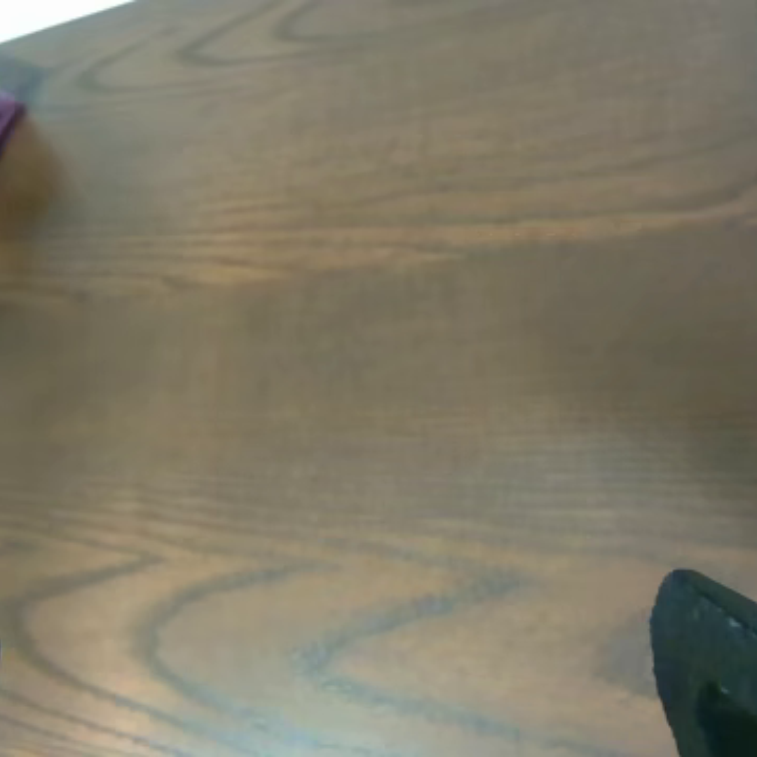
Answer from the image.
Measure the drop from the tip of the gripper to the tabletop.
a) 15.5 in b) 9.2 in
b)

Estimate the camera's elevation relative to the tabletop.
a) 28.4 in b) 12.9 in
b)

